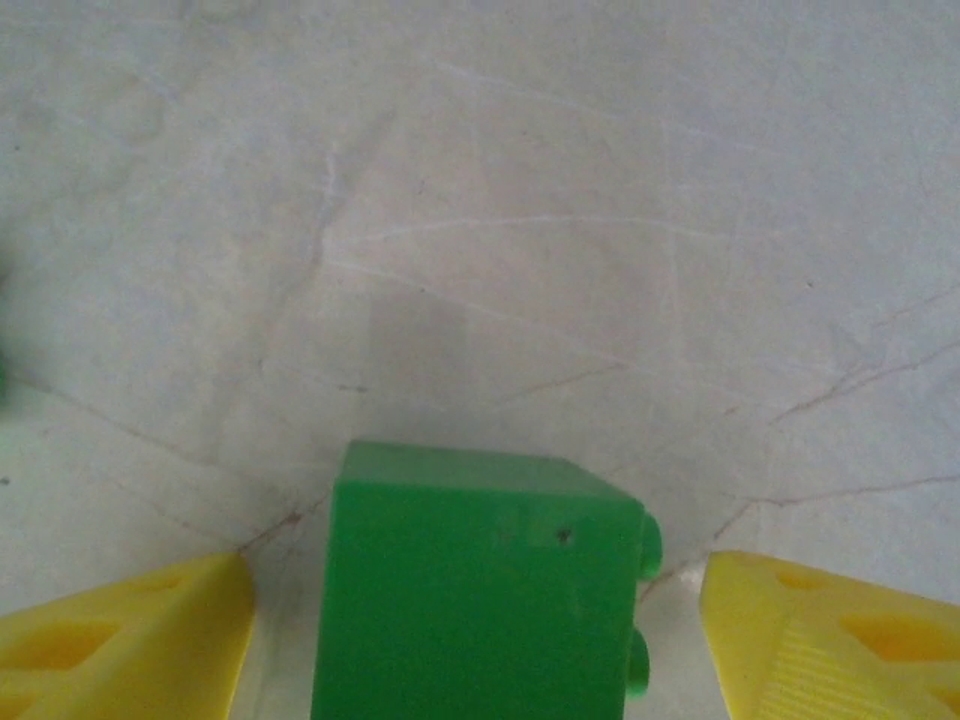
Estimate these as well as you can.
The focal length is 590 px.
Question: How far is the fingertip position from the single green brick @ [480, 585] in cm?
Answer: 2.5

